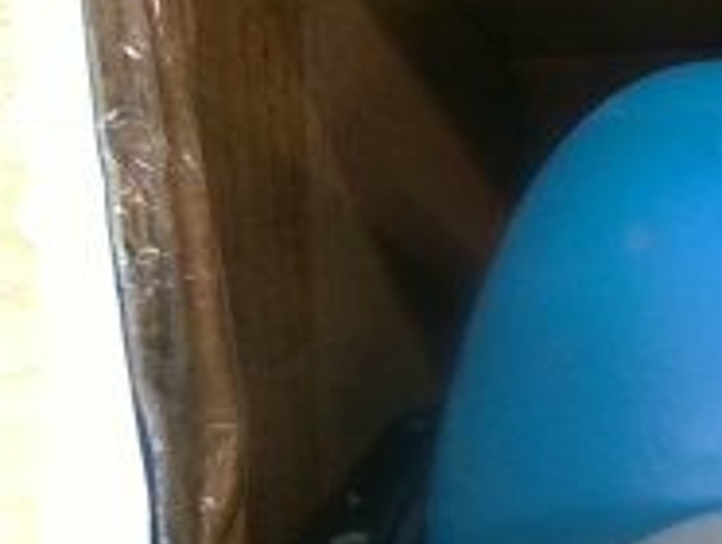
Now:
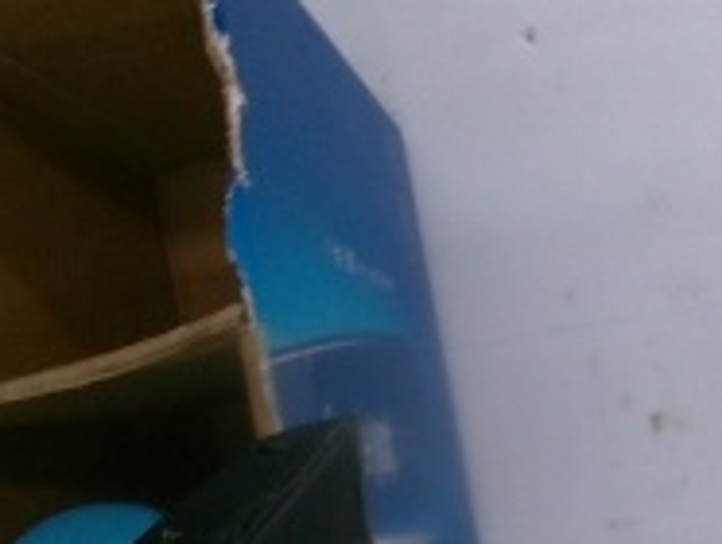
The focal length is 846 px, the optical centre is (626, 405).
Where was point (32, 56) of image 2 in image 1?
out of view
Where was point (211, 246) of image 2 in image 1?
out of view
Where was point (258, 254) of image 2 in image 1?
out of view
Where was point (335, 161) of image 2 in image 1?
out of view
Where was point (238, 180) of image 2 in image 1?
out of view
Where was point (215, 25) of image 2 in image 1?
out of view
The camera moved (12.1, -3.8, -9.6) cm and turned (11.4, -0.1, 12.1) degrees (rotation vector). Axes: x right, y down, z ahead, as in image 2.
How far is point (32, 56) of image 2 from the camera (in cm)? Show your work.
In image 1: out of view, so can't triangulate
Estimated depth ~ 22.4 cm
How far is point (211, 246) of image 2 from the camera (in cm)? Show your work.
In image 1: out of view, so can't triangulate
Estimated depth ~ 32.1 cm
